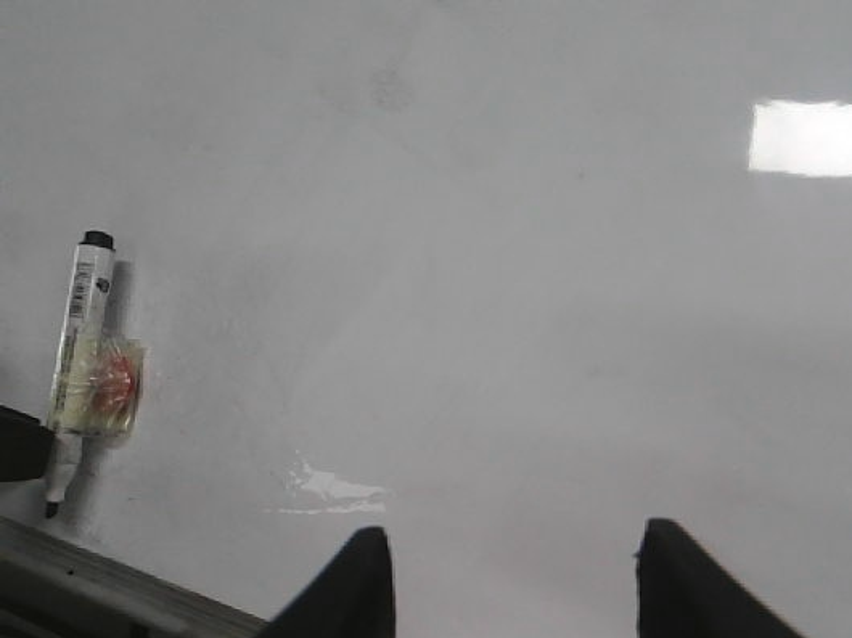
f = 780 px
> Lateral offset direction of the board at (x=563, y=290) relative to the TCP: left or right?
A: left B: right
B
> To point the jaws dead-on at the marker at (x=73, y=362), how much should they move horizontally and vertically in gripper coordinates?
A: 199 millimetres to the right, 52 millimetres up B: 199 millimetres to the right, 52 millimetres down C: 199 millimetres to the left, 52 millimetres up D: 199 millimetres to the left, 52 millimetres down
D
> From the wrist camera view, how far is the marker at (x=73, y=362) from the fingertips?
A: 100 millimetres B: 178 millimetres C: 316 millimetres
C
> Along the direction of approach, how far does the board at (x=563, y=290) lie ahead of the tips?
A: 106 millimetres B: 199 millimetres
B
